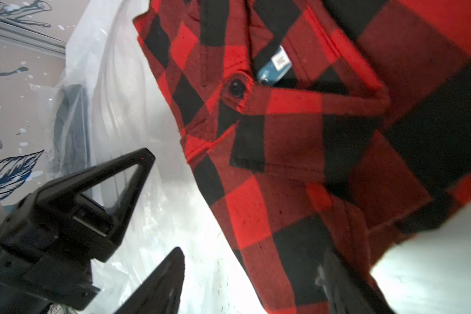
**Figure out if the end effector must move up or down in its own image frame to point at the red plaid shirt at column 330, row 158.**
up

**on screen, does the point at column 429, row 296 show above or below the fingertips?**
below

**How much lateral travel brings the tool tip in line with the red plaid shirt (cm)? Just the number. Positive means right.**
4.0

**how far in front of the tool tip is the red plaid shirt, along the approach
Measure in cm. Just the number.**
2.5

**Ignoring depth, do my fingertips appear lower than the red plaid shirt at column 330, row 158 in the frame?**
yes

